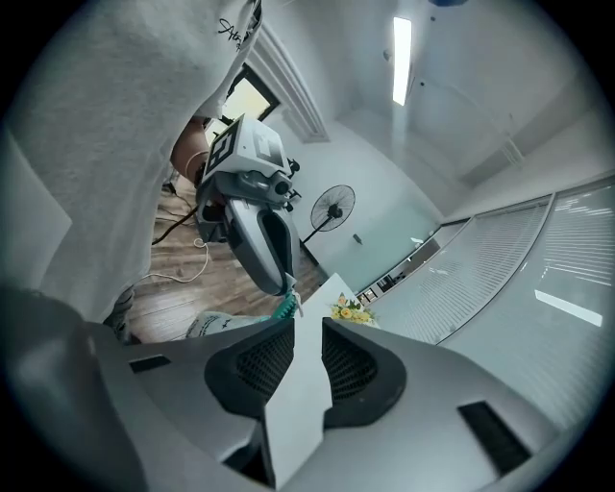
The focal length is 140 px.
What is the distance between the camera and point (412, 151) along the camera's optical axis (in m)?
2.139

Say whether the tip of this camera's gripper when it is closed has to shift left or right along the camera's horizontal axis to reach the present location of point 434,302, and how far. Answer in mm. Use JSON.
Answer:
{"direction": "right", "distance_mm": 890}

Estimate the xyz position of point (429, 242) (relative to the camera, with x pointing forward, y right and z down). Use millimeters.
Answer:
(2094, 2071, -94)

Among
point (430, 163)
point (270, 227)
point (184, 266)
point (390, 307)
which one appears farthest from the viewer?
point (430, 163)

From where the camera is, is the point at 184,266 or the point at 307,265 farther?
the point at 307,265

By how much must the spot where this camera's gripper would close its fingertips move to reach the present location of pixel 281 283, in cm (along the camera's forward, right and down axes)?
(2.5, -1.9, -2.0)

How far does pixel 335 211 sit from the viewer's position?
2.035 metres

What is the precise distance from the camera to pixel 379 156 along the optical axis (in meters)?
2.382

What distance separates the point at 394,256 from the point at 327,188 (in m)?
1.799

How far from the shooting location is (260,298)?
4.588 feet

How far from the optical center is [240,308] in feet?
3.727

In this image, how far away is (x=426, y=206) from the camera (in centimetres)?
210.6

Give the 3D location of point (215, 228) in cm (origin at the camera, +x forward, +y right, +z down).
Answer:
(16.9, -12.1, -2.6)

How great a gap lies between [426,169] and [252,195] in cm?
326.1

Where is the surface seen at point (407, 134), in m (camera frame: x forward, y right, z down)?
(2.137, 1.986, -2.295)

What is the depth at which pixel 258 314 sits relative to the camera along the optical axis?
4.057 ft

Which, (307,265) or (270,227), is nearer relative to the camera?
(270,227)

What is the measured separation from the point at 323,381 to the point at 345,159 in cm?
324.0

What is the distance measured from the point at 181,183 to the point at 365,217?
295.1cm

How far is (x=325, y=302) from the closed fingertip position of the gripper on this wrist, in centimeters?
52.4

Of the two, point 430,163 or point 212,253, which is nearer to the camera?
point 212,253

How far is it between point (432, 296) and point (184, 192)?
280.7 centimetres

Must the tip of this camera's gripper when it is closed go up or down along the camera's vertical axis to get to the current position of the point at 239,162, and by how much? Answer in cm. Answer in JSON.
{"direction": "up", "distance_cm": 13.5}

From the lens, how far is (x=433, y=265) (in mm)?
1243

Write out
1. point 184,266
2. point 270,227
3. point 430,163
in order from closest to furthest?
point 270,227 < point 184,266 < point 430,163

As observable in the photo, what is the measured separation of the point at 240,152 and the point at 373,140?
338.6 centimetres

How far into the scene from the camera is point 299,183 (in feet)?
9.831
